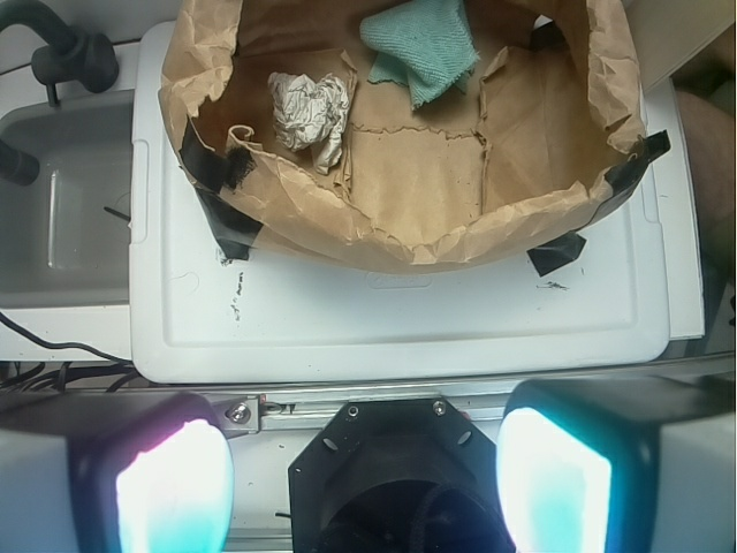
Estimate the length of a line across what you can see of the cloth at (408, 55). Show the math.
Real size ≈ 7.7 cm
Edge pixels: (373, 66), (471, 38)
Apparent size = √((471 − 373)² + (66 − 38)²) = 102 px
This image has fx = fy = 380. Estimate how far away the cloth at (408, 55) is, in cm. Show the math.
Depth = focal length × real size / apparent size = 380 × 7.7 / 102 = 28.7 cm
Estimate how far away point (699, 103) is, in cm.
32.2
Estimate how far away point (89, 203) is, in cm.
38.4
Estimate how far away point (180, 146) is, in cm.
17.6
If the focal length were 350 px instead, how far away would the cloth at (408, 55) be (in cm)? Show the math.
Depth = focal length × real size / apparent size = 350 × 7.7 / 102 = 26.4 cm
